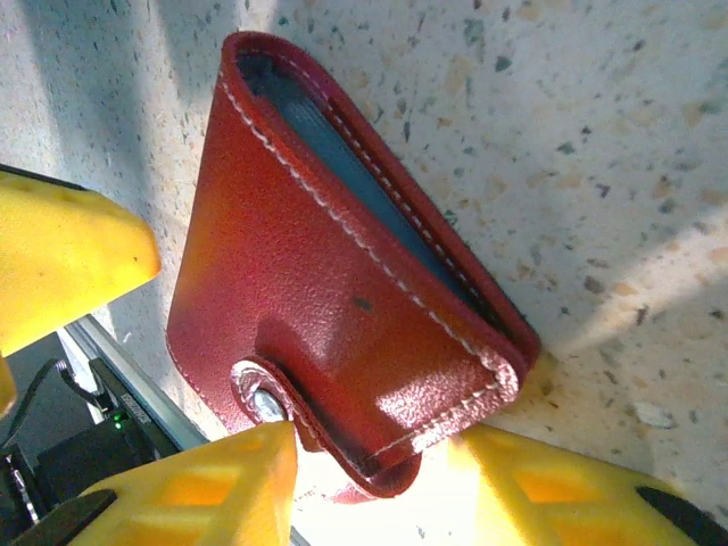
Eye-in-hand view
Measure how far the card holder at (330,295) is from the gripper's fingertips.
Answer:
39 millimeters
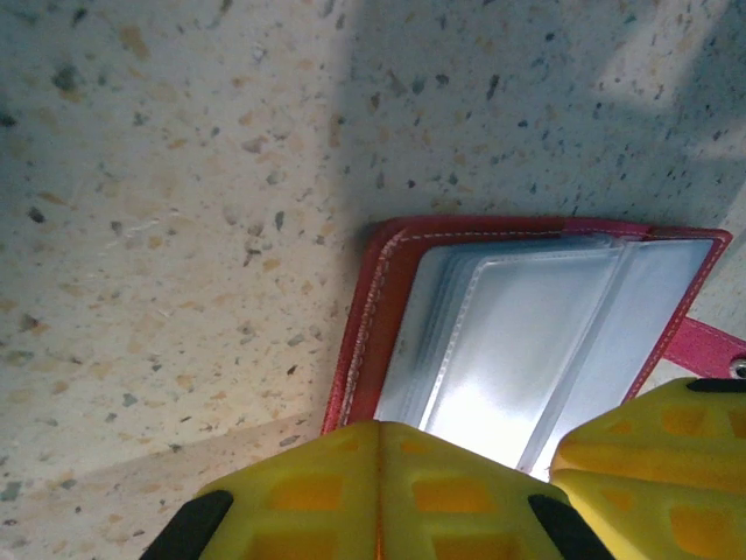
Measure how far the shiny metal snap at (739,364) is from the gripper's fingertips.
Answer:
170 millimeters
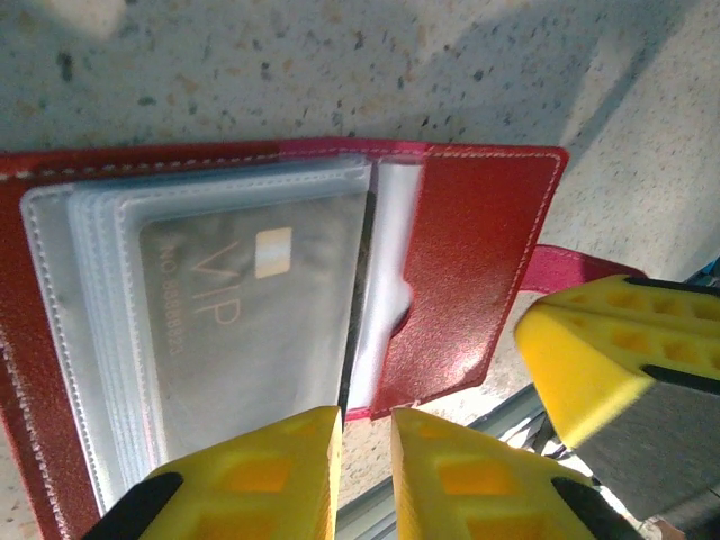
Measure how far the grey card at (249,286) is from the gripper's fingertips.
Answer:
40 millimeters
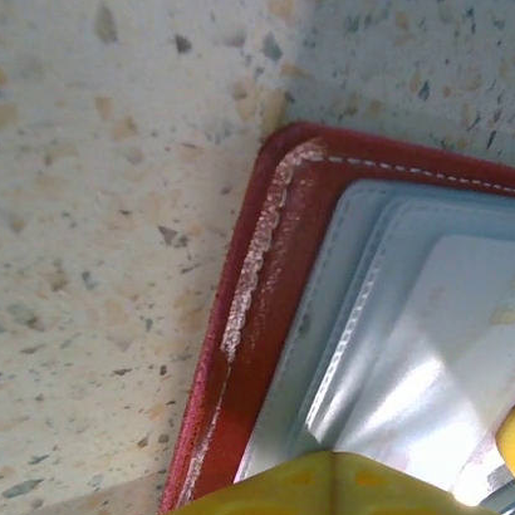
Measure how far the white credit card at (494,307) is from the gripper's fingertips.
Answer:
44 millimeters
